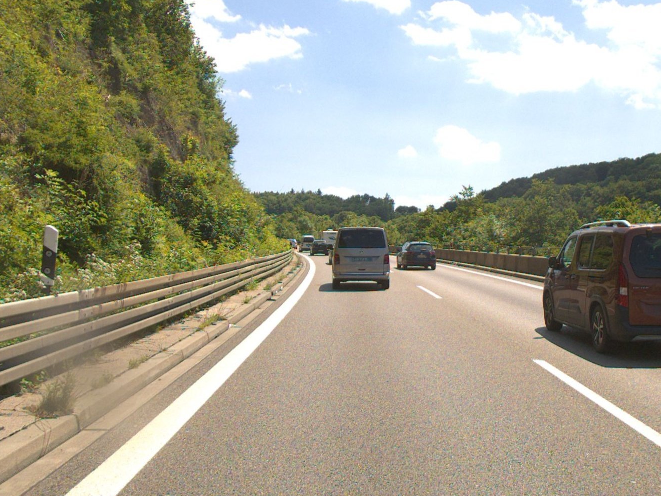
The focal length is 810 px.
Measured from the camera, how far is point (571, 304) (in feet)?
42.8

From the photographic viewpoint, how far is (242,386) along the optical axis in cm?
884

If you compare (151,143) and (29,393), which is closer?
(29,393)

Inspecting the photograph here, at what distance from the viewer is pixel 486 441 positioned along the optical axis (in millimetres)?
6326

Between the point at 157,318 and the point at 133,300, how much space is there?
1389mm

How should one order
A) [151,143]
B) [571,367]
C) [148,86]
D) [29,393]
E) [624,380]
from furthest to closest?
[148,86] → [151,143] → [571,367] → [624,380] → [29,393]

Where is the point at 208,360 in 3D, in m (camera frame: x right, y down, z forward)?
(-1.58, 1.38, 10.60)

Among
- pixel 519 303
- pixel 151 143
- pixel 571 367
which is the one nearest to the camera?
pixel 571 367

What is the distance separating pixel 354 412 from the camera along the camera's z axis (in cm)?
741

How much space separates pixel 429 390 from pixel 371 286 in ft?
61.9

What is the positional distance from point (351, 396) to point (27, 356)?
120 inches

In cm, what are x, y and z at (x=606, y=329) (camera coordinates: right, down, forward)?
(384, 109, 1106)

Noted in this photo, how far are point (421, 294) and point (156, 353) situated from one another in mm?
14568

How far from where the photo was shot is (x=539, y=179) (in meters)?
70.4

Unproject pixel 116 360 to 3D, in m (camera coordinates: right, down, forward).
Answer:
(-2.48, 1.24, 9.56)

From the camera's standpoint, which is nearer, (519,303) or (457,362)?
(457,362)

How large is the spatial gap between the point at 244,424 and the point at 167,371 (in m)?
2.97

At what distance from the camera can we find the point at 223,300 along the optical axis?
1853 cm

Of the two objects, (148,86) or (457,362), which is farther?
(148,86)

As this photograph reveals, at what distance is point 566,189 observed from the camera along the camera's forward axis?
231 ft

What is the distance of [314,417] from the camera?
709cm

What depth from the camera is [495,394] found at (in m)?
8.16

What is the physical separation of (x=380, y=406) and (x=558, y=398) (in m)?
1.81
